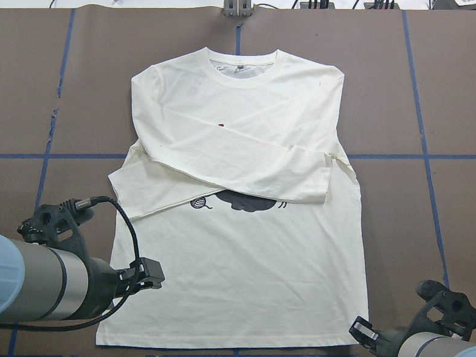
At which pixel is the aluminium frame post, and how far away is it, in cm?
(237, 2), 98.9 cm
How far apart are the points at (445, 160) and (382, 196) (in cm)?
16.6
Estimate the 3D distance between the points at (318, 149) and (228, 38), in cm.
36.2
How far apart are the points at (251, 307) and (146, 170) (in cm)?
35.4
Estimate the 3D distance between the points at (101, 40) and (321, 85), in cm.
52.4
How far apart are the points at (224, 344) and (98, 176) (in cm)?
42.7
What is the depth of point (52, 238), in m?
0.486
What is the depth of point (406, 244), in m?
0.834
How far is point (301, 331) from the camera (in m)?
0.772
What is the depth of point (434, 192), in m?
0.868
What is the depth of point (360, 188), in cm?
86.5
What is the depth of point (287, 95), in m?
0.948
